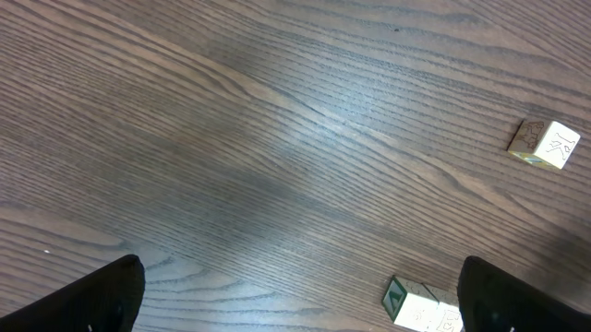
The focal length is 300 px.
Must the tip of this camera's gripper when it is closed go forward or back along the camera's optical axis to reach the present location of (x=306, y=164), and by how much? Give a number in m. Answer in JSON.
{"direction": "forward", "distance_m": 0.155}

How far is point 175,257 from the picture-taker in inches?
9.91

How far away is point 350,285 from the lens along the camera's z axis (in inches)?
10.73

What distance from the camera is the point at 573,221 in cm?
28.5

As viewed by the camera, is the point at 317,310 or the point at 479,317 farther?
the point at 317,310

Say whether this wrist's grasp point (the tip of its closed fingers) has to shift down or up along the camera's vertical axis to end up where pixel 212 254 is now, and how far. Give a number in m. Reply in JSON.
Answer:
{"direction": "down", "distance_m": 0.041}

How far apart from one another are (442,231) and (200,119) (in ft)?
0.766

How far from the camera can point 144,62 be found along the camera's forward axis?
22.5 centimetres

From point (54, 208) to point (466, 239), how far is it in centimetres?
35.4

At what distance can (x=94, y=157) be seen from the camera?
0.232m

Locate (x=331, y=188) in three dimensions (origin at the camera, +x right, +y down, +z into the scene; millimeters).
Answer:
(30, 18, 256)

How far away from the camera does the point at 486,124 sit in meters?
0.261

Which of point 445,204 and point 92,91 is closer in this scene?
point 92,91

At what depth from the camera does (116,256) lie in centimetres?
24.6

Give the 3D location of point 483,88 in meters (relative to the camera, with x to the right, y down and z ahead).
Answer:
(0.161, -0.068, 0.255)

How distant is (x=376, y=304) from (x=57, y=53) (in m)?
0.334

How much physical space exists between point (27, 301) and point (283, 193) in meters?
0.228

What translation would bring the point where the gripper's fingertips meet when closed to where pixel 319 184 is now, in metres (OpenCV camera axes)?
(0.020, -0.019, 0.159)

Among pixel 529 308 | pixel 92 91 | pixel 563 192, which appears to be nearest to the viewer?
pixel 529 308

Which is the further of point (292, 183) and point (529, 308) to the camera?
point (292, 183)

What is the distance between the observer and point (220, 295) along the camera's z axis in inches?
10.28

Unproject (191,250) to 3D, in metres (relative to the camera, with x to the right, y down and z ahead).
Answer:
(-0.088, 0.070, 0.252)

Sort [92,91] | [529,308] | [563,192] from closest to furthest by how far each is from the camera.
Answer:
[529,308]
[92,91]
[563,192]

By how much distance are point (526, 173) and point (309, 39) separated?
23.0 centimetres

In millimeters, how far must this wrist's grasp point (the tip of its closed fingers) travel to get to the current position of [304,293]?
192

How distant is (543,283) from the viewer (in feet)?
0.962

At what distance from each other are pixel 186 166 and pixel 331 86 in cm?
13.3
